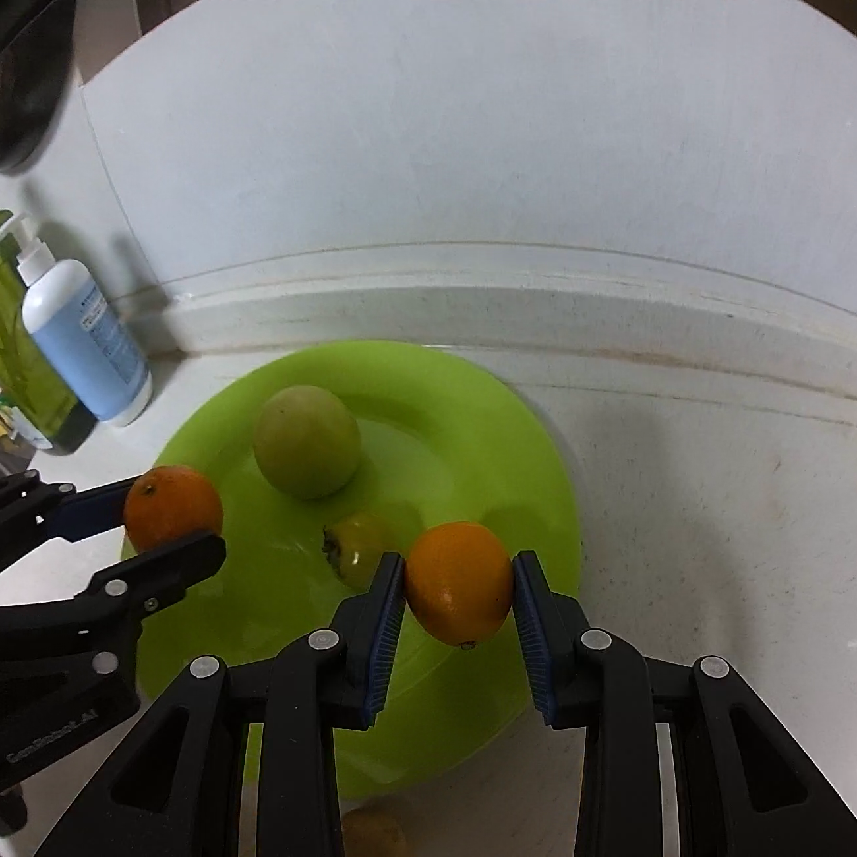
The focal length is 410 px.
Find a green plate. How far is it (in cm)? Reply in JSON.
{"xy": [453, 447], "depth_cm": 18.7}
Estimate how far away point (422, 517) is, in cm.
17.4
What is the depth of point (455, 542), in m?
0.111
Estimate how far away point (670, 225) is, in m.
0.168
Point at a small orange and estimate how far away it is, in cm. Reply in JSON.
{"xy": [457, 569], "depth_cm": 10.6}
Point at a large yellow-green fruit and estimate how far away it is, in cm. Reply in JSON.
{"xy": [307, 436], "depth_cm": 15.7}
